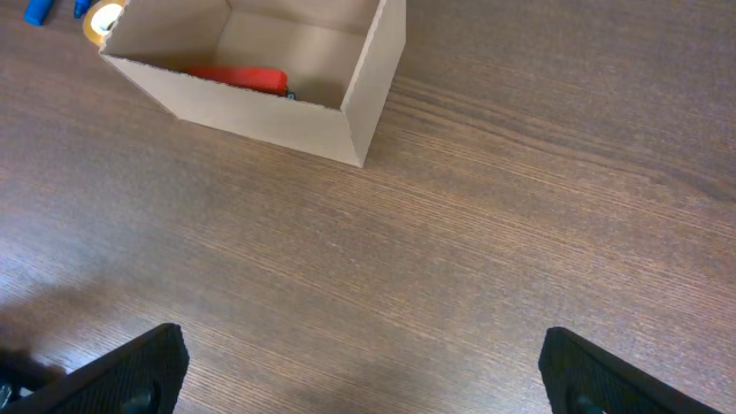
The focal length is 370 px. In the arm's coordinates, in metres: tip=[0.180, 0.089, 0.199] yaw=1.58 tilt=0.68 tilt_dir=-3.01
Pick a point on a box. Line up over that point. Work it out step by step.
Box: at (334, 40)
Where the gripper would land: (391, 314)
Error right in the image ≈ -0.053 m
Error up in the image ≈ 0.260 m
Image right, in the arm's axes = (cos(yaw), sin(yaw)) = (cos(1.58), sin(1.58)) = (-0.009, 1.000)
Image up, in the arm's axes = (-sin(yaw), cos(yaw)) = (-1.000, -0.009)
Move = error right * image right + error up * image up = -0.053 * (-0.009, 1.000) + 0.260 * (-1.000, -0.009) = (-0.260, -0.055) m
Goal = tip + move = (0.180, 0.089) + (-0.260, -0.055) = (-0.080, 0.034) m
Distance to move = sqrt((-0.260)^2 + (-0.055)^2) = 0.266 m
Lined up already (within 0.02 m)? 0.266 >= 0.02, so no
